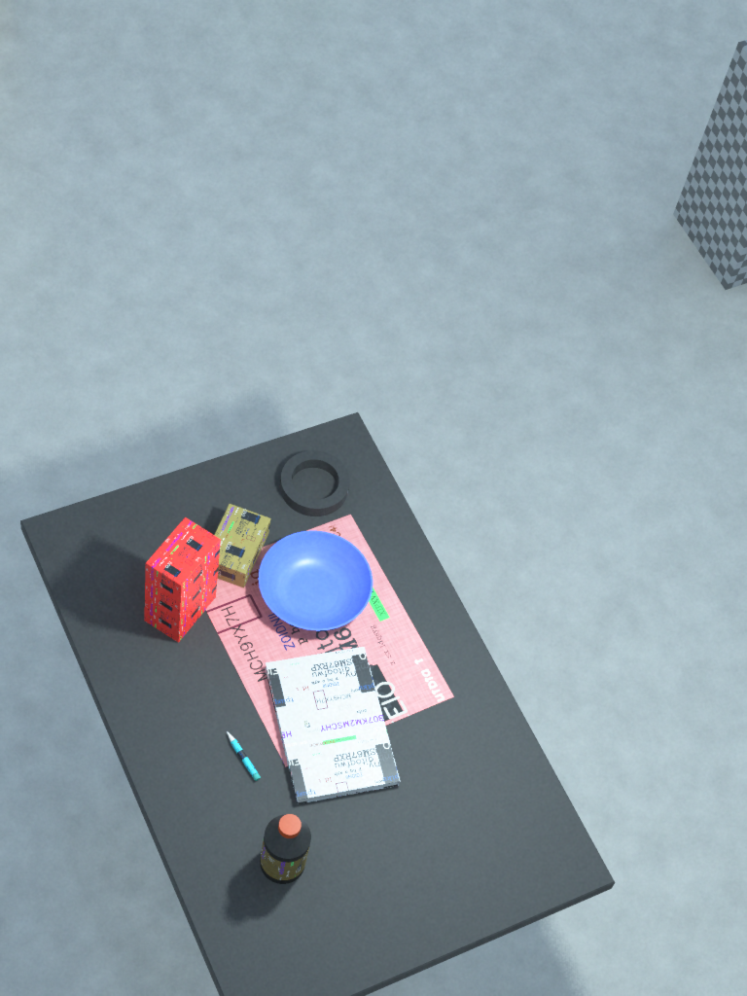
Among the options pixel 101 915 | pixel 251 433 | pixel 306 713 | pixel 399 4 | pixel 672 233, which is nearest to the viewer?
pixel 306 713

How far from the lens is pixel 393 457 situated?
12.311ft

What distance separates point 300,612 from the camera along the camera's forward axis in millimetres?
2807

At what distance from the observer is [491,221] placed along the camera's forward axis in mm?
4126

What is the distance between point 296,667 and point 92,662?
0.302m

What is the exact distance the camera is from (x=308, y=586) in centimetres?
283.3

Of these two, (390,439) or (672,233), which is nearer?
(390,439)

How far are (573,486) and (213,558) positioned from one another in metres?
1.264

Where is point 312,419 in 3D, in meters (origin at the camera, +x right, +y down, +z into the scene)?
(-0.125, -0.162, 3.780)

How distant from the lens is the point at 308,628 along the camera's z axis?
2750 mm

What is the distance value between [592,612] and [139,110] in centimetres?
157.9

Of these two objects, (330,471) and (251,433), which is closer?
(330,471)

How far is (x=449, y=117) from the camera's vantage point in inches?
168.64

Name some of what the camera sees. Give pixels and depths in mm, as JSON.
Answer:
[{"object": "bottle", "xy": [285, 848], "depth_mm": 2490}, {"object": "bowl", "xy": [315, 580], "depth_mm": 2841}]

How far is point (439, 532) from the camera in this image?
3668 mm

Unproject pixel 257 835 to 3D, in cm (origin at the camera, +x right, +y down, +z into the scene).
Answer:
(-16.6, 48.1, 261.3)

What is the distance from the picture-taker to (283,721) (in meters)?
2.692

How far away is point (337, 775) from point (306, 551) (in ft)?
1.242
